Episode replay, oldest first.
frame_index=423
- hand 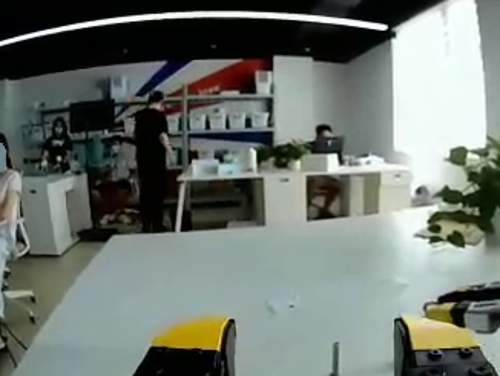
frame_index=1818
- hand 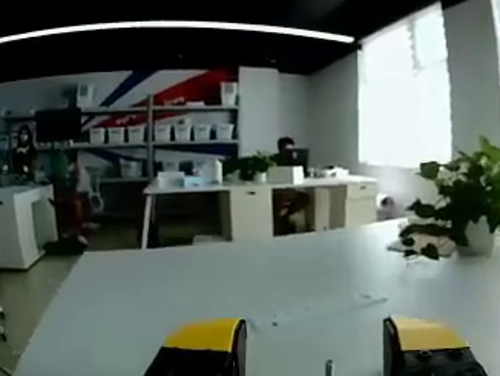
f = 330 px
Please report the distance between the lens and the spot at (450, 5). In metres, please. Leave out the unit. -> 2.43
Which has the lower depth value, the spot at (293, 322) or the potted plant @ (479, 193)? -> spot at (293, 322)
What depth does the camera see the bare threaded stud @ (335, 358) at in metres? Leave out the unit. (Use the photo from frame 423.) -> 0.35
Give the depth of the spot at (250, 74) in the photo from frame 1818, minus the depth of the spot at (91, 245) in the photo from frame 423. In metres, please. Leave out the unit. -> 1.67
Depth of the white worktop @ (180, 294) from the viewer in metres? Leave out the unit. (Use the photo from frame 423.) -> 0.63
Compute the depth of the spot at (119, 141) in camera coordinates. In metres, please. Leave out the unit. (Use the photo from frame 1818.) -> 4.42
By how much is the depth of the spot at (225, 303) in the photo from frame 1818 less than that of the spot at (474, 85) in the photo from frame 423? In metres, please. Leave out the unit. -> 1.75
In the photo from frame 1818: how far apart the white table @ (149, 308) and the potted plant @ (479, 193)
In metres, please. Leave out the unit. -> 0.87
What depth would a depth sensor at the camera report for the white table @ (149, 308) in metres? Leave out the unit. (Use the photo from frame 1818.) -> 0.63
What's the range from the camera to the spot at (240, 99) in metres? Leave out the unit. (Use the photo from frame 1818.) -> 4.82
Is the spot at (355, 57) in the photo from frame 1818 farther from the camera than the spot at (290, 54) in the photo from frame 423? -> No
